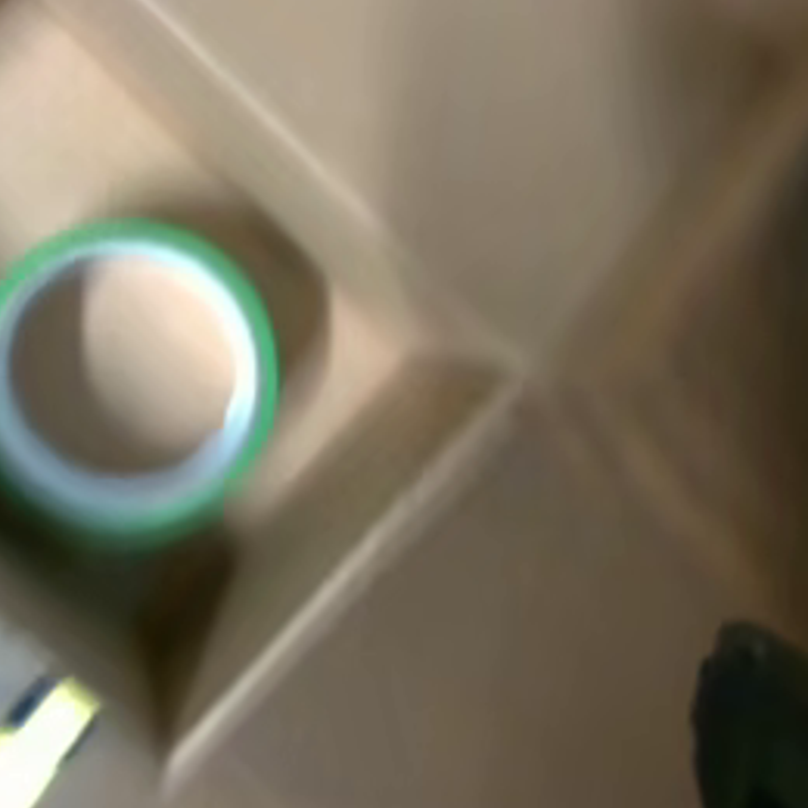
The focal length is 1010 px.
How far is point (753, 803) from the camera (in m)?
0.082
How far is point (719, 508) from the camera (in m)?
0.379
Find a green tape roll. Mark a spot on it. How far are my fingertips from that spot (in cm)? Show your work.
Where the fingertips would meet: at (312, 708), depth: about 9.5 cm
Green tape roll: at (132, 511), depth: about 30.9 cm
Ahead = object depth - fingertip depth = 30.9 - 9.5 = 21.4 cm
Right of the fingertips: about -5.6 cm
Down from the fingertips: about 1.8 cm
Total distance = sqrt(ahead^2 + right^2 + down^2) = sqrt(21.4^2 + (-5.6)^2 + 1.8^2) = 22.2 cm
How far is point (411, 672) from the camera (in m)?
0.362
